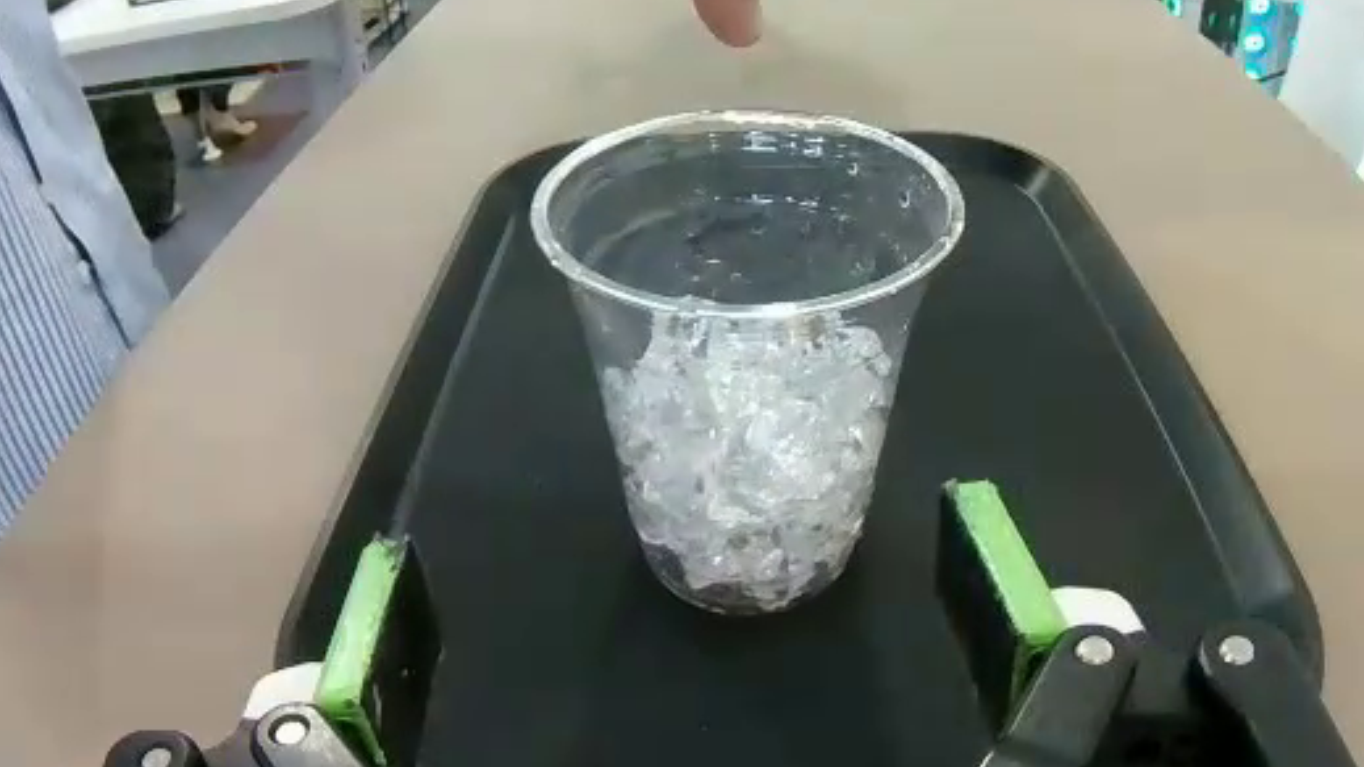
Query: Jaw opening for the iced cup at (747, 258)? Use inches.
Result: Around 3.0 in
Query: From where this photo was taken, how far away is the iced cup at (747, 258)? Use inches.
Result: Around 9.5 in
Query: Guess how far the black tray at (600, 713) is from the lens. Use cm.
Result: Around 21.5 cm
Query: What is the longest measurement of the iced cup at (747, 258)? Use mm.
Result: Around 114 mm
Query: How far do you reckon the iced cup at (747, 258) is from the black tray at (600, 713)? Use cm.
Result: Around 12.0 cm
